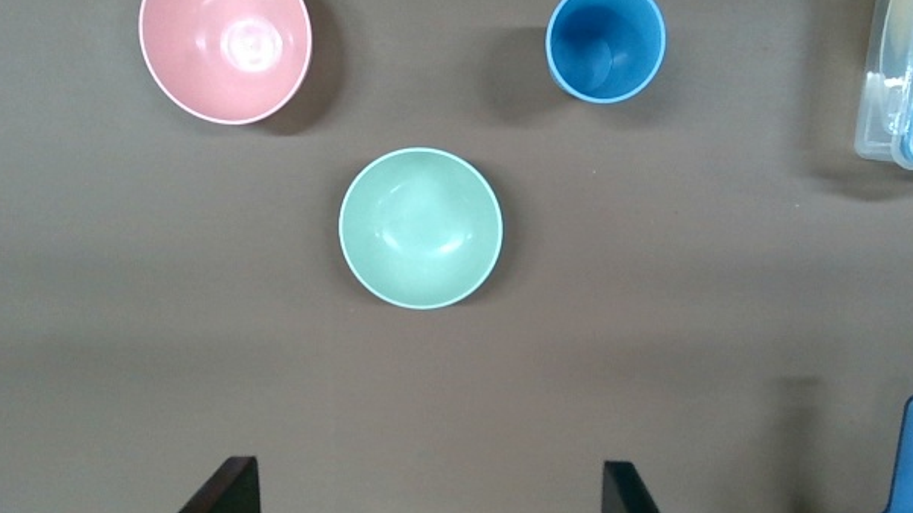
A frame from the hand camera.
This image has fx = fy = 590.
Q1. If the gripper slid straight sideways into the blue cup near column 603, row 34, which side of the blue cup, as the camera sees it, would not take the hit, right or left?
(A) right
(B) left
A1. A

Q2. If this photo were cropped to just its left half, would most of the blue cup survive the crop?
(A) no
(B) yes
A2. A

